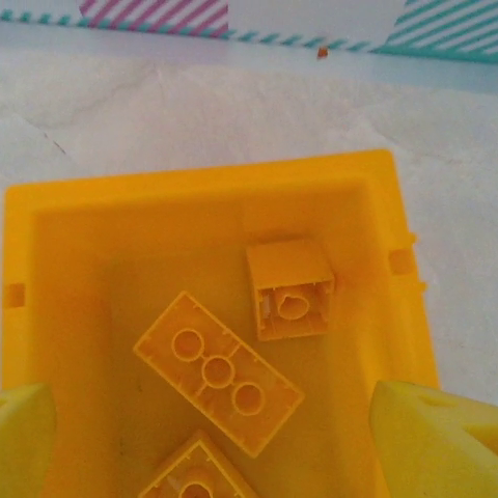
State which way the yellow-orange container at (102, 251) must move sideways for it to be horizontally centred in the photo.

Right

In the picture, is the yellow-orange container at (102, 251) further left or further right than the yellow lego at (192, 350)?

Left

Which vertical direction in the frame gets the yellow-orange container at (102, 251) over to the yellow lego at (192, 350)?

Down

